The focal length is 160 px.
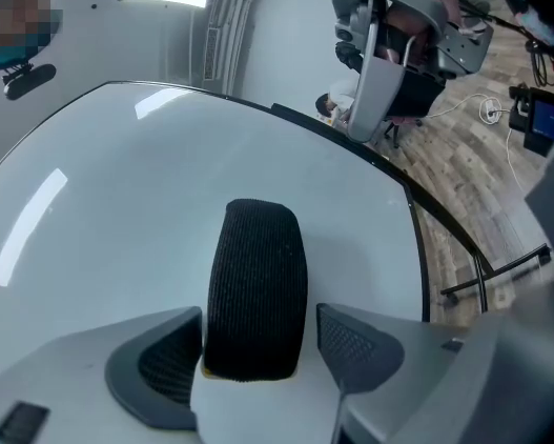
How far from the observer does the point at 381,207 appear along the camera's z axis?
210mm

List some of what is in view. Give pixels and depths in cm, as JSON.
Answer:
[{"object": "eraser", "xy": [252, 285], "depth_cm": 9.2}]

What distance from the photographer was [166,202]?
0.118m

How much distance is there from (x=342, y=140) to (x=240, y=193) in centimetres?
24.4

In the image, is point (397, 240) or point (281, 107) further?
point (281, 107)

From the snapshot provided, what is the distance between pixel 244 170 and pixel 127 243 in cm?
12.8

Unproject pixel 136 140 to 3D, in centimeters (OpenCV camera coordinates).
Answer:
(-17.4, -10.6, 14.4)

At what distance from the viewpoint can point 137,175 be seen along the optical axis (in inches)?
4.79

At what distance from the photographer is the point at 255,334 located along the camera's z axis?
7.7cm

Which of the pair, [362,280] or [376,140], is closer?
[362,280]

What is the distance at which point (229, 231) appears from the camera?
10.6 centimetres

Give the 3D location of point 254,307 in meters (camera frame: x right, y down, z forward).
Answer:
(-0.012, 0.050, 0.085)

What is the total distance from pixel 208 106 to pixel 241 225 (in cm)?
24.9

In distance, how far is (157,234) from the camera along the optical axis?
10.3cm

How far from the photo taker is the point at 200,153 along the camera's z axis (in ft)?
0.524

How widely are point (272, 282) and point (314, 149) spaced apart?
0.212 m

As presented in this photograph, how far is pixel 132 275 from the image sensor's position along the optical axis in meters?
0.082

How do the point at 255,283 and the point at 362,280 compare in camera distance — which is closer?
the point at 255,283
